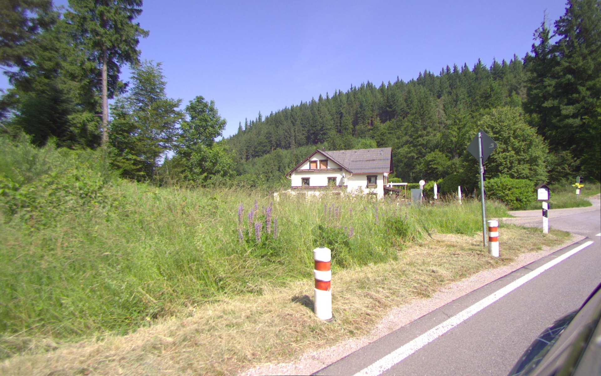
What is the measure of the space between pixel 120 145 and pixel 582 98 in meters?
61.8

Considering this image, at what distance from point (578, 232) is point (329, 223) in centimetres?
888

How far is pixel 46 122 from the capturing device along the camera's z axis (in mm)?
29589

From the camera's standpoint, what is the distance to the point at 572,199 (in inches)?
1252

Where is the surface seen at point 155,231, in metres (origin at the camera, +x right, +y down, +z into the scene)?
(-2.03, 0.65, 4.45)

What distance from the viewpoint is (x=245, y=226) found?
5434 mm

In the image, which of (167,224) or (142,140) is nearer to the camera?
(167,224)

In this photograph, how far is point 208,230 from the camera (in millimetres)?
5431

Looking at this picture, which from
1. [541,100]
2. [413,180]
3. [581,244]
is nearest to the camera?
[581,244]

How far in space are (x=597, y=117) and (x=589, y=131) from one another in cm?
189

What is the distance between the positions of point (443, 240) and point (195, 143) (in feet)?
97.5

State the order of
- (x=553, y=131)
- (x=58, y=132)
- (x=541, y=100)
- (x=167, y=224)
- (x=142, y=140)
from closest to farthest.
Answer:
(x=167, y=224)
(x=142, y=140)
(x=58, y=132)
(x=553, y=131)
(x=541, y=100)

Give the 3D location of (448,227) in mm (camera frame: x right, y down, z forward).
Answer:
(4610, 1264, 9414)

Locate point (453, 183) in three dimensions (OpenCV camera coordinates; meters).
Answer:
(22.46, -0.15, 44.52)

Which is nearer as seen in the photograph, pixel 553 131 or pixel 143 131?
pixel 143 131

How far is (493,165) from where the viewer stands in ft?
126

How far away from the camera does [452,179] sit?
45.4 m

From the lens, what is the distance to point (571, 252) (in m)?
7.06

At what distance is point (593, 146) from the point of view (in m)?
43.9

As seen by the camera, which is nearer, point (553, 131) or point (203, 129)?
point (203, 129)

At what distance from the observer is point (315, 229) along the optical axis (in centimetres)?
652

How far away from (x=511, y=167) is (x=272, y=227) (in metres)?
41.7

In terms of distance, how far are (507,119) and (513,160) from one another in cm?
506
